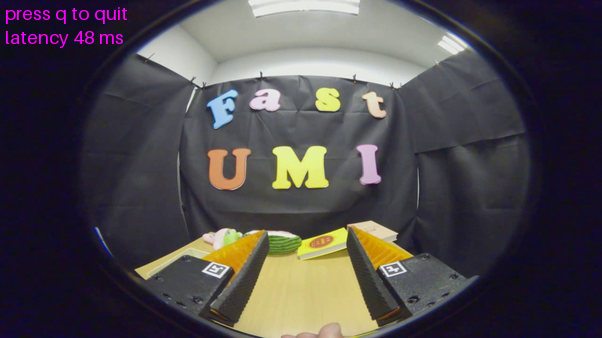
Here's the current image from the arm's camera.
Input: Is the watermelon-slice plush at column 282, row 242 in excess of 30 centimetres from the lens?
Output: Yes
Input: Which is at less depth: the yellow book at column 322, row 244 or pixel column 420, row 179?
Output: The yellow book at column 322, row 244
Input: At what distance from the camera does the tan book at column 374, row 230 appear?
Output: 65.9 centimetres
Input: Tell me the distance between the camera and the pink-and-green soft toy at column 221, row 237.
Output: 60.5 centimetres
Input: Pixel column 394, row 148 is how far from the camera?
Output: 95.2 centimetres
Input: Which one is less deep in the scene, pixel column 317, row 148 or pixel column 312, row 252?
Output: Pixel column 312, row 252
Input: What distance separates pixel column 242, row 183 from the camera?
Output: 90.9 centimetres
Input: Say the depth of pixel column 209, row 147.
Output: 91.7 centimetres
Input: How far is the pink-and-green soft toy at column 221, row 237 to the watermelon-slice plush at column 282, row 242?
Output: 31.8 centimetres
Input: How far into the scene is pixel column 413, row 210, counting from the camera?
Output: 90.9 centimetres
